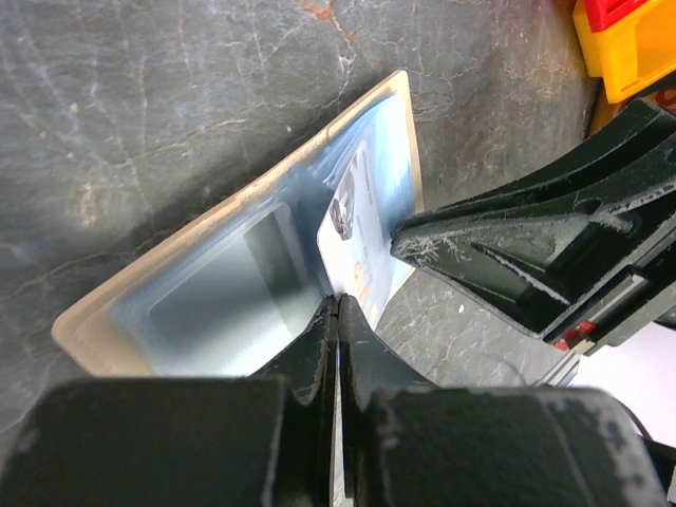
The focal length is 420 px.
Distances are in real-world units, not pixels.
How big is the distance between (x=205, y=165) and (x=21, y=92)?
4.8cm

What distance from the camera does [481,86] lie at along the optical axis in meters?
0.252

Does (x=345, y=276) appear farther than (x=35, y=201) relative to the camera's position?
Yes

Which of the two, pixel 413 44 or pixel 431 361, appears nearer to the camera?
pixel 413 44

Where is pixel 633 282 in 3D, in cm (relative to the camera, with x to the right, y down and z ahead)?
(11.5, 1.1, 16.3)

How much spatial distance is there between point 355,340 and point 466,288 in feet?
0.344

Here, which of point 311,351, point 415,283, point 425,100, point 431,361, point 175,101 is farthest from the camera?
point 431,361

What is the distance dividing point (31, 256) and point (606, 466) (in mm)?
120

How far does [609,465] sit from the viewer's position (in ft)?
0.100

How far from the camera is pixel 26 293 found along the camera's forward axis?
10.1cm

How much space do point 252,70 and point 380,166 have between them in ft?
0.210

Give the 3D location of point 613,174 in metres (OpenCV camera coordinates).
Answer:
(0.106, -0.031, 0.161)

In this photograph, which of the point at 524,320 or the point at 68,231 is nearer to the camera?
the point at 68,231

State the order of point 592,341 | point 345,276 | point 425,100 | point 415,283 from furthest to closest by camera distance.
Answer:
point 415,283, point 425,100, point 592,341, point 345,276

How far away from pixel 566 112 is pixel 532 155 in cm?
8.7

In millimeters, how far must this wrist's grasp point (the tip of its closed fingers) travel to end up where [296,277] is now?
22

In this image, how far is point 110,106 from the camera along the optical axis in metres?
0.106

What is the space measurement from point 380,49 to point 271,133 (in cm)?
7.0

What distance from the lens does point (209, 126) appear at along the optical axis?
0.128 metres

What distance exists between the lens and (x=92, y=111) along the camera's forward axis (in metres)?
0.103

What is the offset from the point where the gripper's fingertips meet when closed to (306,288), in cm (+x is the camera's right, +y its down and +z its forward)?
(-1.3, -0.6, 1.5)

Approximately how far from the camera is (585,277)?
0.174 meters

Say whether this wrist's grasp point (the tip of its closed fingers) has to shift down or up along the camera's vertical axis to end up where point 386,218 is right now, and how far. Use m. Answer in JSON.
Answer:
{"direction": "up", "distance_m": 0.036}

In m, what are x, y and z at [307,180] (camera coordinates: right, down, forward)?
(-0.013, -0.027, 0.148)

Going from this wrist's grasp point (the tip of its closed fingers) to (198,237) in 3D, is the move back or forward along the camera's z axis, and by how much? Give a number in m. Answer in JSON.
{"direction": "back", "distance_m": 0.020}

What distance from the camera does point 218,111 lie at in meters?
0.129

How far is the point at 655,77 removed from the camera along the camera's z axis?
1.253 ft
